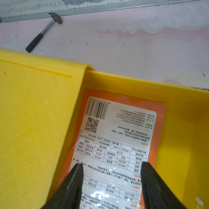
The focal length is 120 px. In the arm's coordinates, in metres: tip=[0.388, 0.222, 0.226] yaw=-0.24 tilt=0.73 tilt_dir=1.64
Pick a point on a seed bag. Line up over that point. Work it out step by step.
Seed bag: at (117, 144)
Spot straight below the gripper: (121, 157)
Gap right in the picture: about -0.005 m
Gap up in the picture: about 0.012 m
Picture right, in the arm's axes = (cos(yaw), sin(yaw)) = (cos(-0.24), sin(-0.24)) = (0.971, -0.238)
Picture up, in the arm's axes = (-sin(yaw), cos(yaw)) = (0.238, 0.971)
Move = gap right * picture right + gap up * picture up = -0.005 * (0.971, -0.238) + 0.012 * (0.238, 0.971) = (-0.002, 0.013) m
Target = tip + move = (0.388, 0.222) + (-0.002, 0.013) = (0.386, 0.235) m
Length of the move = sqrt((-0.002)^2 + 0.013^2) = 0.013 m
Lined up already (within 0.02 m)? 0.013 < 0.02, so yes
